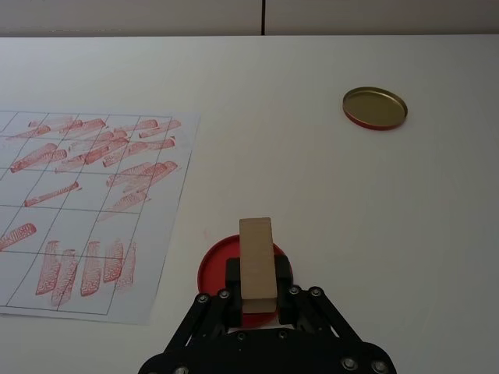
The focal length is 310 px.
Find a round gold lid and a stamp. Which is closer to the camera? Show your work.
Round gold lid: pixel (374, 107), depth ≈ 32.3 cm
Stamp: pixel (256, 269), depth ≈ 16.0 cm
Comparison: 16.0 < 32.3
Closer: stamp
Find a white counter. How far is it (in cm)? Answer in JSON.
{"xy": [327, 202], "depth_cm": 25.8}
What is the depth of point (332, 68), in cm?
36.5
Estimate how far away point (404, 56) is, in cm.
38.3
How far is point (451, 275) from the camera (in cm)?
22.0
